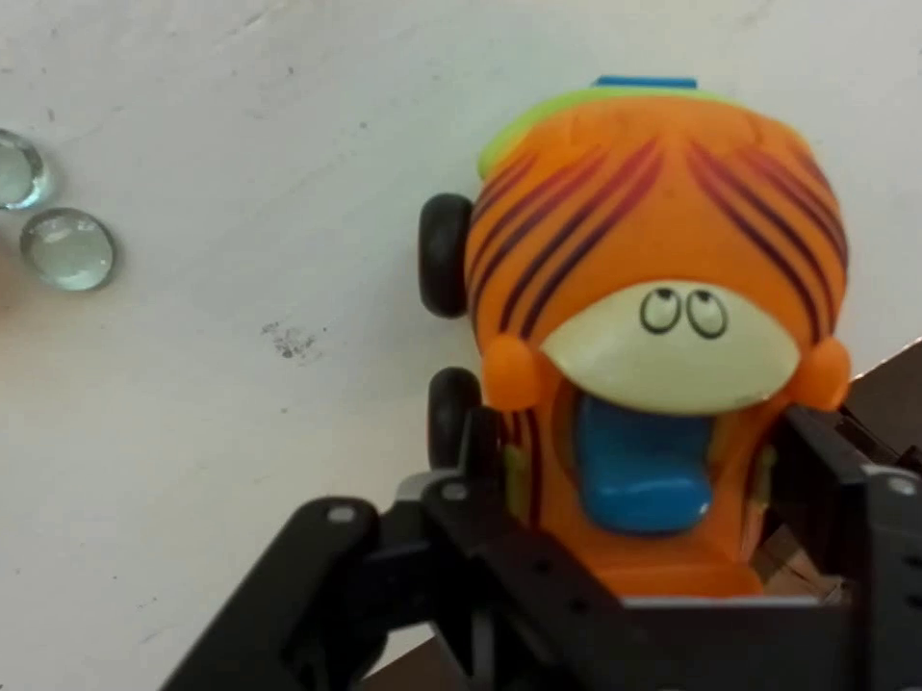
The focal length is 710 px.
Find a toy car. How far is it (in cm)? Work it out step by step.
Position in the image: (640, 259)
Edge pixels: (476, 340), (832, 334)
Span in pixels = √((832 − 476)² + (340 − 334)²) = 356 px
Real span ≈ 6.9 cm
Distance = focal length × real span / span in pixels = 710 × 6.9 / 356 = 13.8 cm
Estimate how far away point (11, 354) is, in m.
0.182
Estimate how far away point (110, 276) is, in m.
0.179
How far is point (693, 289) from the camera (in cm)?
12.5
